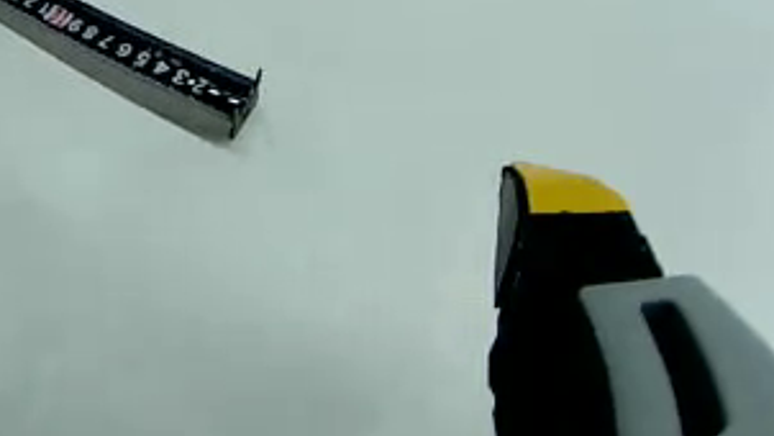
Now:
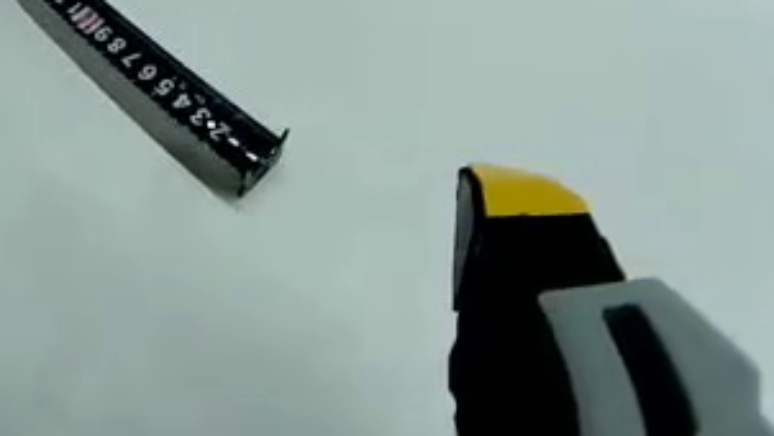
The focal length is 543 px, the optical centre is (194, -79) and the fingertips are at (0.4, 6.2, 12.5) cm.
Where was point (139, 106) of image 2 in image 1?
[120, 79]
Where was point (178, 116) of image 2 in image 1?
[161, 80]
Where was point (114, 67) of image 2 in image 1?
[92, 51]
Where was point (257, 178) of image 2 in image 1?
[243, 119]
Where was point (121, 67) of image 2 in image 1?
[100, 50]
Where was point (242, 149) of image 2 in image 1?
[224, 97]
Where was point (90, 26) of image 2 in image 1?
[63, 21]
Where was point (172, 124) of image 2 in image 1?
[157, 87]
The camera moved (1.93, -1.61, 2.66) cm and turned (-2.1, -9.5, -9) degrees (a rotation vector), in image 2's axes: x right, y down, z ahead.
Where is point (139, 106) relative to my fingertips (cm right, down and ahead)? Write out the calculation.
In image 1: (120, 79)
Lens distortion: small
Without the rotation = (120, 79) rotated by (2.1, 9.5, 9) degrees = (189, 50)
Parallax in y = 50 - 106 = -56 px
Pixels from centre = 50 - (-79) = 129 px
Depth = (focal length × move down - pixels from centre × move ahead) / parallax = (543 × (-1.61) - 129 × 2.66) / (-56) = (-874.23 - 343.14) / (-56) = -1217.37 / (-56) = 21.7 cm
Right of the camera ≈ -2.3 cm
Down from the camera ≈ 7.7 cm
Offset = (right, down, depth) - fingertips = (-2.3, 7.7, 21.7) - (0.4, 6.2, 12.5) = (-2.7, 1.5, 9.2) cm
If I closed now, would that point be between the fingertips? no
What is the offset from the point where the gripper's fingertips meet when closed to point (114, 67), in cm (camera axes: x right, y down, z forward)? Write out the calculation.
In image 1: (92, 51)
Lens distortion: small
Without the rotation = (92, 51) rotated by (2.1, 9.5, 9) degrees = (166, 18)
Parallax in x = 166 - 114 = 52 px
Pixels from centre = 166 - 194 = -28 px
Depth = (focal length × move right - pixels from centre × move ahead) / parallax = (543 × 1.93 - (-28) × 2.66) / 52 = (1047.99 - (-74.48)) / 52 = 1122.47 / 52 = 21.6 cm
Right of the camera ≈ -3.3 cm
Down from the camera ≈ 6.0 cm
Offset = (right, down, depth) - fingertips = (-3.3, 6.0, 21.6) - (0.4, 6.2, 12.5) = (-3.7, -0.2, 9.1) cm
If I closed now, would that point be between the fingertips? no
